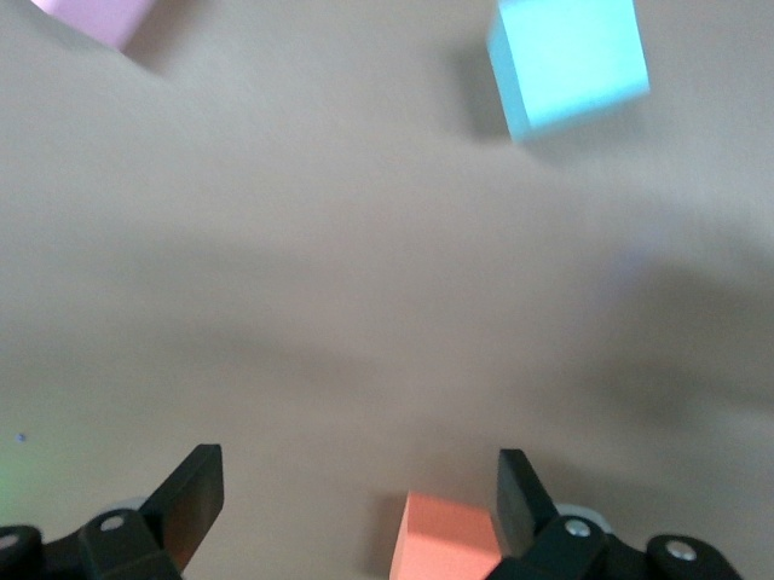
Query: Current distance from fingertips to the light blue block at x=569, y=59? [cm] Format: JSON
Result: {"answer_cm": 21.4}
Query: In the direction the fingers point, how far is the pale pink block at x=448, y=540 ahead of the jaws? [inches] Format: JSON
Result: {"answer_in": 4.3}
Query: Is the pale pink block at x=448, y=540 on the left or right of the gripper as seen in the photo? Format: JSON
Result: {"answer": "right"}
